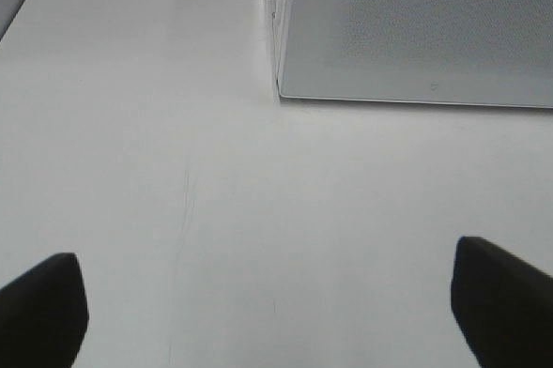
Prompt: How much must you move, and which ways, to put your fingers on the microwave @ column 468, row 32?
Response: 21 centimetres right / 3 centimetres up / 40 centimetres forward

